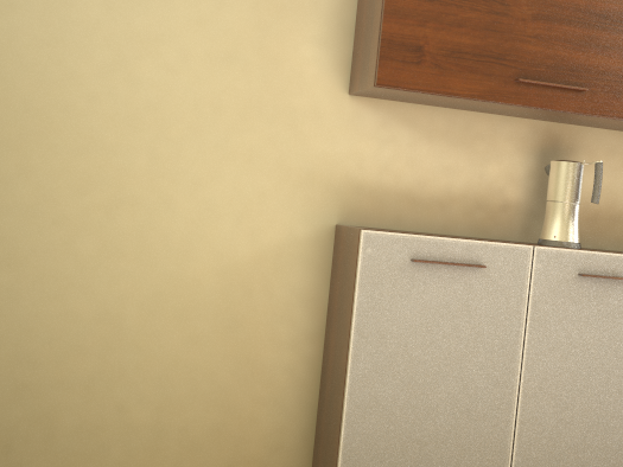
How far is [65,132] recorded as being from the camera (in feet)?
11.0

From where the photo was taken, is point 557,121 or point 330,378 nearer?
point 330,378

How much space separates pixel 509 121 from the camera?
367cm

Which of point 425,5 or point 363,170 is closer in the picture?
point 425,5

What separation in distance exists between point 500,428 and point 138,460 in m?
1.18

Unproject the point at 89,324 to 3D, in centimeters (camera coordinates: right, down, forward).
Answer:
(-70, 29, 341)

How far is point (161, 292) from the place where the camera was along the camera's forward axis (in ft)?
11.3

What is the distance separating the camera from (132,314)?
344 centimetres

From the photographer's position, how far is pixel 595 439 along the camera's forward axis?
343cm

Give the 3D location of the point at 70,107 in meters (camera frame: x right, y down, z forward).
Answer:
(-0.75, -0.39, 3.37)

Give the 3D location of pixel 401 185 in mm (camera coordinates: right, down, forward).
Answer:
(310, -165, 3602)

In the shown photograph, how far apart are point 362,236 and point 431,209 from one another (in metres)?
0.48

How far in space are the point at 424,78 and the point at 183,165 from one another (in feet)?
2.72

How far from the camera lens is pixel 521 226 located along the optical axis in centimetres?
370

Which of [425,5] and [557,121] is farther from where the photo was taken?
[557,121]

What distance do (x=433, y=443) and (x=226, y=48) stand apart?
1439mm

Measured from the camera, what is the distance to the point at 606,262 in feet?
11.2

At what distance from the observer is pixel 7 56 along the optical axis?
332 centimetres

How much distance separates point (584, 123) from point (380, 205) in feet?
2.57

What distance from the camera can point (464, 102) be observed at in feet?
11.1

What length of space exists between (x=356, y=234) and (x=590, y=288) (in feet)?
2.64
